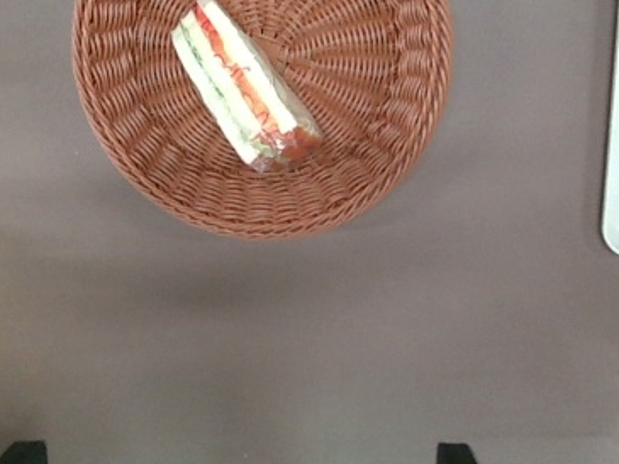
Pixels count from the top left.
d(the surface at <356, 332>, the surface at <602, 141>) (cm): 28.4
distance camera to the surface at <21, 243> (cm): 61.7
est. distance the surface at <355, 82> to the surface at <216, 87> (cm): 12.8
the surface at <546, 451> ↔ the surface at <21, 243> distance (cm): 57.3
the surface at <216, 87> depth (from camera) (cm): 48.5
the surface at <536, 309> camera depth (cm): 63.8
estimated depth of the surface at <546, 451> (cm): 69.2
